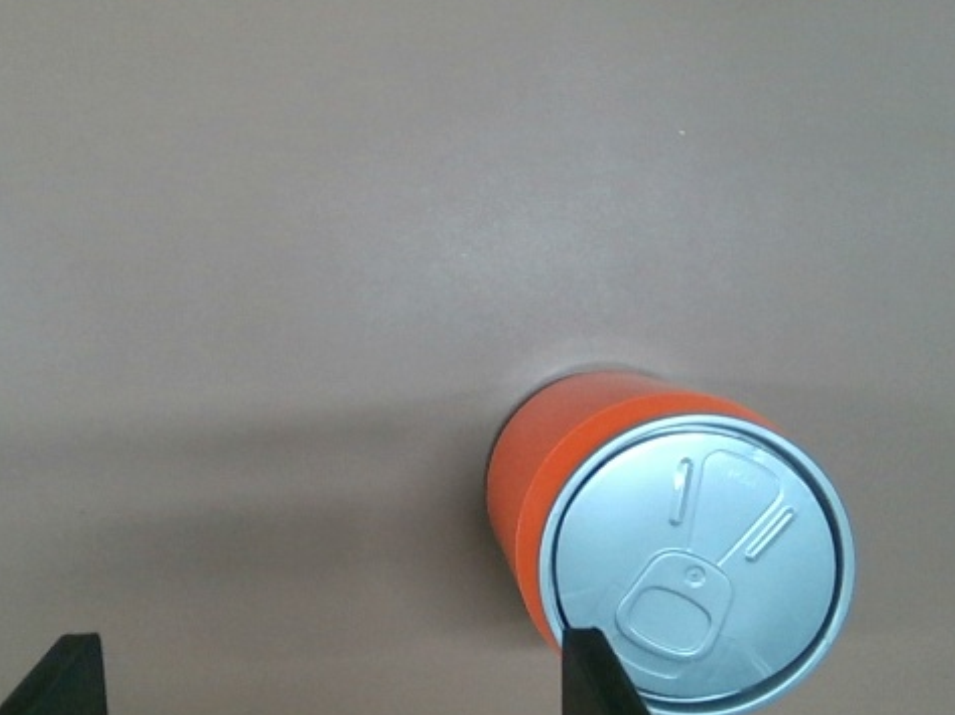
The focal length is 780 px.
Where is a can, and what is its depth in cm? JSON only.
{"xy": [659, 522], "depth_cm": 40.8}
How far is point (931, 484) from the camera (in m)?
0.598
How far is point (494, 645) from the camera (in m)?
0.622
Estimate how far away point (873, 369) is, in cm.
59.5
